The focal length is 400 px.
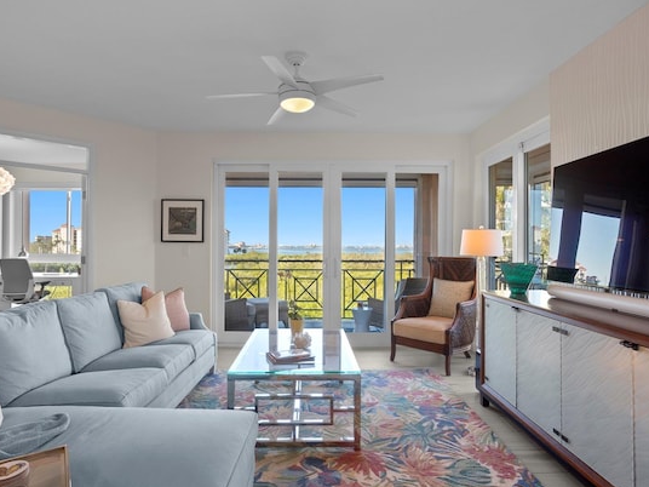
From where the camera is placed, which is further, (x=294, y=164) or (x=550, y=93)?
(x=294, y=164)

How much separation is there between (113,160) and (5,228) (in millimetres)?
2308

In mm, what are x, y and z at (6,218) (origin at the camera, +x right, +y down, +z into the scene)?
(-4360, -340, 5413)

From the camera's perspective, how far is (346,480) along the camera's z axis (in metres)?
2.06

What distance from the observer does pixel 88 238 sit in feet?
14.3

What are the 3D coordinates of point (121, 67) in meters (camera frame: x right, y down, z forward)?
(-1.55, -1.35, 3.05)

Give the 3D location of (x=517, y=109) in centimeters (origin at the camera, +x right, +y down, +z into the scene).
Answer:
(177, -123, 374)

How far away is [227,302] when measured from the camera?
5005 millimetres

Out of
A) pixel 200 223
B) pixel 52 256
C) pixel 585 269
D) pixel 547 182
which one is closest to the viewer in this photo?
pixel 585 269

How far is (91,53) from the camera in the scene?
2.83 m

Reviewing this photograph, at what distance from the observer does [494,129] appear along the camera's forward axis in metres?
4.22

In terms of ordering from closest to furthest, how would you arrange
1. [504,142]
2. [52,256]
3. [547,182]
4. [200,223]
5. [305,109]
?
[305,109] < [547,182] < [504,142] < [200,223] < [52,256]

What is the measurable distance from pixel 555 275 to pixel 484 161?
2313mm

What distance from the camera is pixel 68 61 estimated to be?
116 inches

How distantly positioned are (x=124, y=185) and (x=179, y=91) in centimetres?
164

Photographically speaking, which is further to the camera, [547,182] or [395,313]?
[395,313]

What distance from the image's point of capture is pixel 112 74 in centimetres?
318

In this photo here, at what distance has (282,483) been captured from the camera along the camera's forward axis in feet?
6.63

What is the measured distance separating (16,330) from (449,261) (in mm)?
3871

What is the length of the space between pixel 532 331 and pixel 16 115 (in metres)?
4.83

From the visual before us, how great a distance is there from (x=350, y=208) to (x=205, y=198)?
5.81 ft

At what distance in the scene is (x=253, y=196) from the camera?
196 inches

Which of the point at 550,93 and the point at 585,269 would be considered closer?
the point at 585,269
